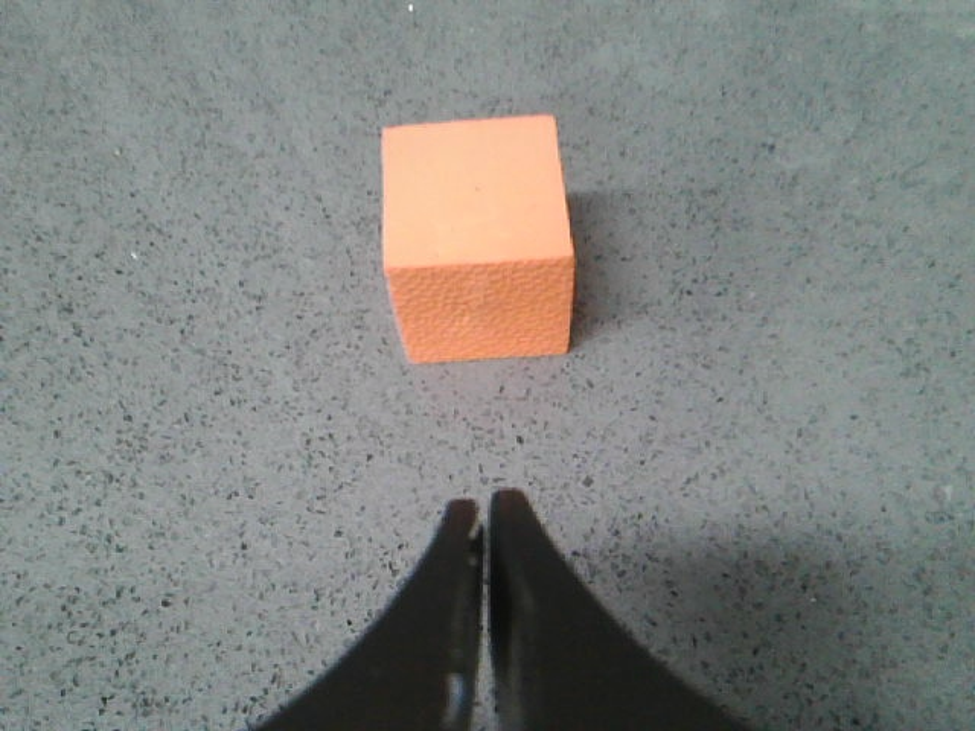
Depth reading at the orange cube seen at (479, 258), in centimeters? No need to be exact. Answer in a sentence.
Along the camera's viewing axis, the orange cube seen at (479, 258) is 23 cm out.
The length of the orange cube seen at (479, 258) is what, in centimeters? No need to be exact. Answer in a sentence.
Along its longest axis, the orange cube seen at (479, 258) measures 8 cm.
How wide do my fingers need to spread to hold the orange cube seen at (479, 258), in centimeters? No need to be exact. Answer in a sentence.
From the image, the width of the orange cube seen at (479, 258) is estimated at 6 cm.
